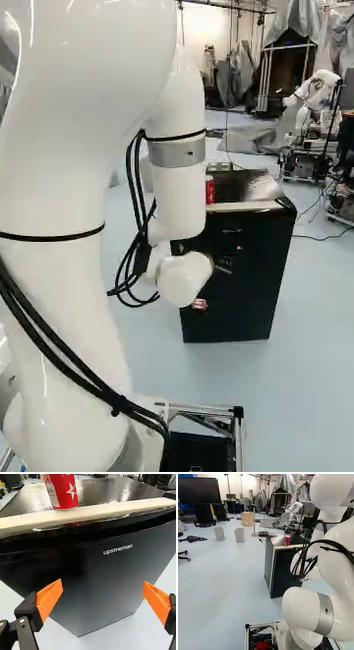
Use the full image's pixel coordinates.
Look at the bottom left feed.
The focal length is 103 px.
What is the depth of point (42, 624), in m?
0.121
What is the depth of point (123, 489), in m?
0.338
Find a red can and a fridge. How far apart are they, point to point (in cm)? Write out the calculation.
Red can: at (60, 483), depth: about 18.8 cm
Fridge: at (112, 569), depth: about 28.5 cm
Difference across the image: about 19.9 cm
Depth difference = 28.5 - 18.8 = 9.7 cm
Total distance = sqrt(difference across the image^2 + depth difference^2) = sqrt(19.9^2 + 9.7^2) = 22.1 cm
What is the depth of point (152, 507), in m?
0.236
